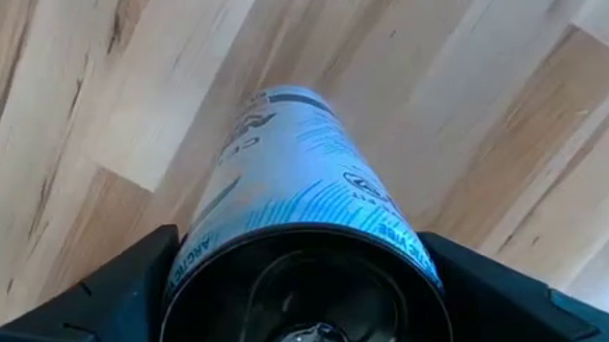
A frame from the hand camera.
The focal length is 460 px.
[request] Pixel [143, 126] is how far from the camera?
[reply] 228 mm.
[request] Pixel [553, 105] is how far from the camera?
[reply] 235 mm.
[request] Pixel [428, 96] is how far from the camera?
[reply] 231 mm.
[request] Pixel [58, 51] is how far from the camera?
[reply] 214 mm.
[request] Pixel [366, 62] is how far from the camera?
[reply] 224 mm.
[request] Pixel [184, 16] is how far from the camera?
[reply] 213 mm.
